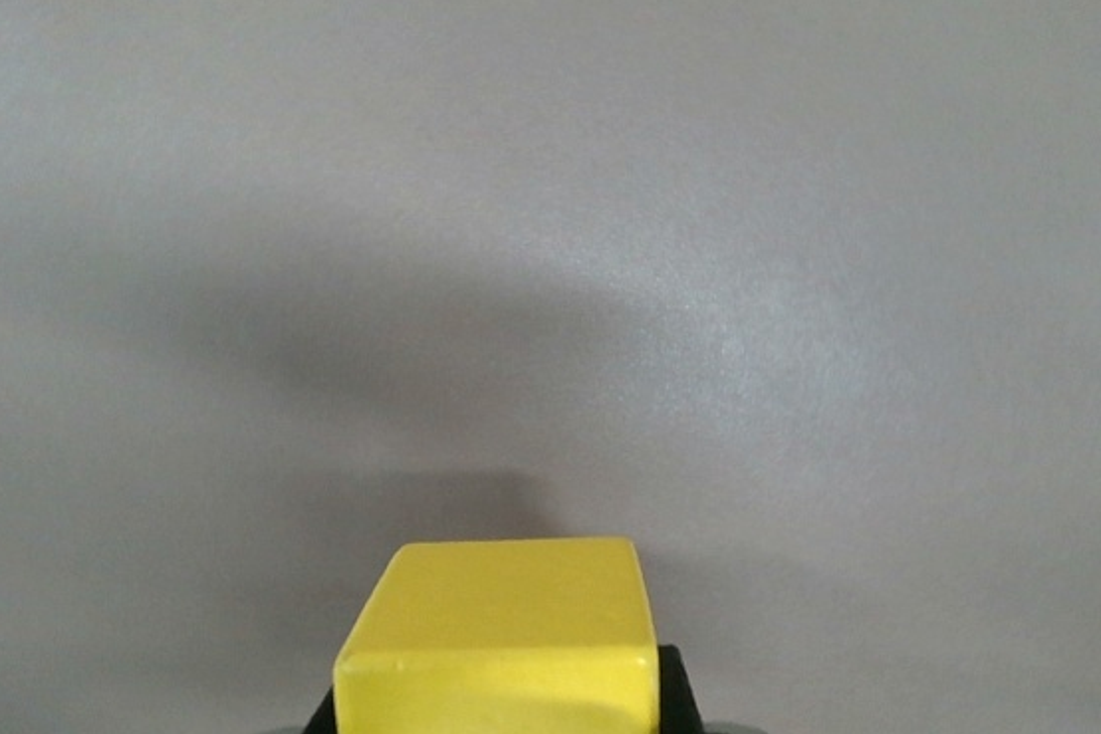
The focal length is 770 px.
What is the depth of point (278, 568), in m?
0.210
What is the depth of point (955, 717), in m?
0.219
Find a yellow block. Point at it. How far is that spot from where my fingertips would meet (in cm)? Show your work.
Where the fingertips would meet: at (515, 683), depth ≈ 16.4 cm
Yellow block: at (496, 669), depth ≈ 11.7 cm
Ahead = object depth - fingertip depth = 11.7 - 16.4 = -4.7 cm
Right of the fingertips ≈ 0.0 cm
Down from the fingertips ≈ -1.9 cm
Distance = sqrt(ahead^2 + right^2 + down^2) = sqrt((-4.7)^2 + 0.0^2 + (-1.9)^2) = 5.1 cm
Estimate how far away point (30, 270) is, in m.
0.200
